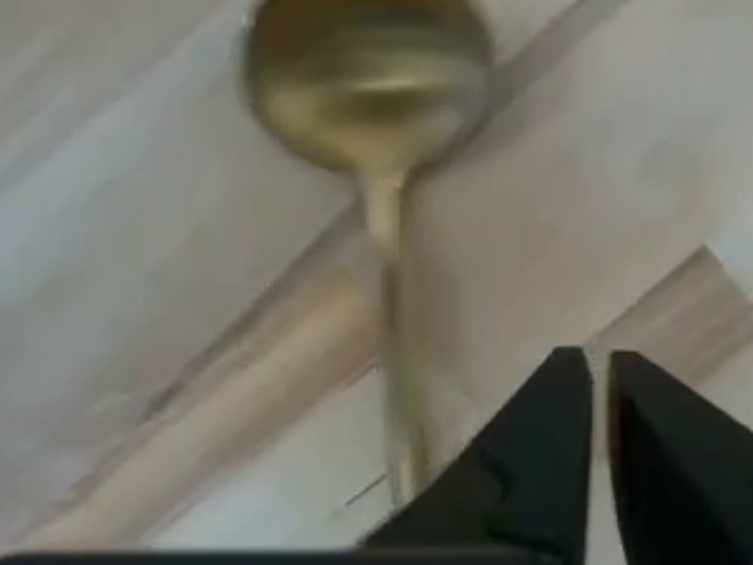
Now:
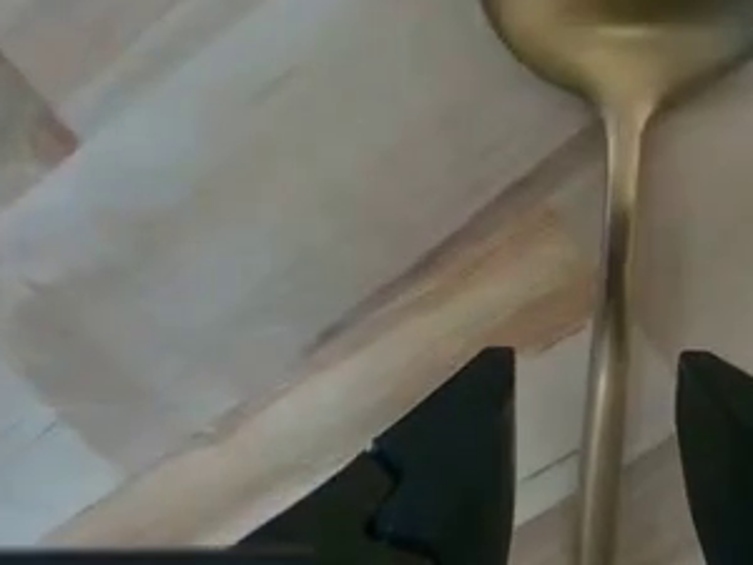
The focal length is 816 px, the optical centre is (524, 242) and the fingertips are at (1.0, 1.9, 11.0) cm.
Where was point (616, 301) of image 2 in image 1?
[400, 338]
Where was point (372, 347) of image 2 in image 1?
[205, 403]
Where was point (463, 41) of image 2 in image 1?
[243, 143]
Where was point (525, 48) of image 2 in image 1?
[295, 142]
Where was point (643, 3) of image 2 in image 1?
[380, 99]
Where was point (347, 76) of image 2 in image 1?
[155, 179]
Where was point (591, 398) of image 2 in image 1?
[392, 425]
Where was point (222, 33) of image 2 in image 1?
[50, 155]
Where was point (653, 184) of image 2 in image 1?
[415, 238]
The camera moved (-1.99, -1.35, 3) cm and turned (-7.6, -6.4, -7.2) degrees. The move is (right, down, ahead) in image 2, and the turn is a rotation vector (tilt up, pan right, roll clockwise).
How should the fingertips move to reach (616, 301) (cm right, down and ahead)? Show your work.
Match in image 1: (400, 338)
Lens distortion: small
Corrected for the turn = (400, 338) rotated by (7.6, 6.4, 7.2) degrees = (488, 219)
Parallax in x = 488 − 616 = -128 px
Pixels from centre = 488 − 524 = -36 px
Depth = (focal length × move right − pixels from centre × move ahead) / parallax = (816 × (-1.99) − (-36) × 3) / (-128) = (-1623.84 − (-108)) / (-128) = -1515.84 / (-128) = 11.8 cm
Right of the camera = (x − centre x) × depth / focal length = (616 − 524) × 11.8 / 816 = 1.3 cm
Down from the camera = (y − centre y) × depth / focal length = (301 − 242) × 11.8 / 816 = 0.9 cm
From the fingertips = (right, down, depth) − fingertips = (1.3, 0.9, 11.8) − (1.0, 1.9, 11.0) = (0.3, -1.0, 0.8) cm
If I closed now, would that point be between the fingertips? maybe
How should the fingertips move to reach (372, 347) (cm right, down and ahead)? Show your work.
Match in image 1: (205, 403)
Lens distortion: small
Corrected for the turn = (205, 403) rotated by (7.6, 6.4, 7.2) degrees = (300, 256)
Parallax in y = 256 − 347 = -91 px
Pixels from centre = 256 − 242 = 14 px
Depth = (focal length × move down − pixels from centre × move ahead) / parallax = (816 × (-1.35) − 14 × 3) / (-91) = (-1101.6 − 42) / (-91) = -1143.6 / (-91) = 12.6 cm
Right of the camera = (x − centre x) × depth / focal length = (372 − 524) × 12.6 / 816 = -2.3 cm
Down from the camera = (y − centre y) × depth / focal length = (347 − 242) × 12.6 / 816 = 1.6 cm
From the fingertips = (right, down, depth) − fingertips = (-2.3, 1.6, 12.6) − (1.0, 1.9, 11.0) = (-3.3, -0.3, 1.6) cm
If I closed now, would that point be between the fingertips? no
